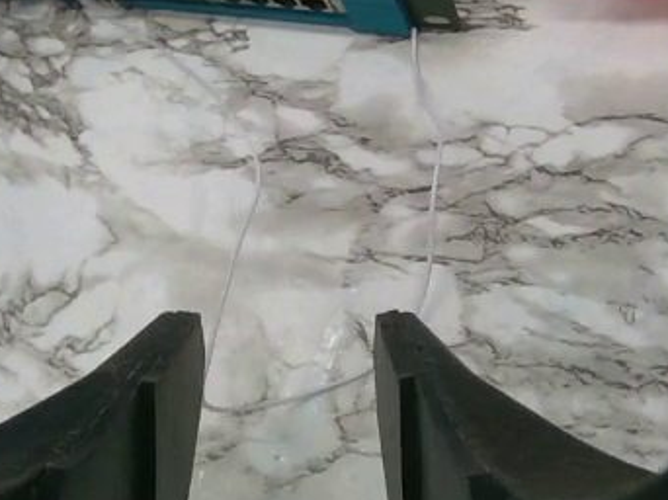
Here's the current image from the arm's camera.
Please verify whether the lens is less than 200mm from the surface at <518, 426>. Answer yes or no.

Yes.

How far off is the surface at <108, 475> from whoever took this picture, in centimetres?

It's roughly 8.4cm from the lens.

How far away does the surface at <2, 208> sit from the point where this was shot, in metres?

Roughly 0.361m from the viewpoint.

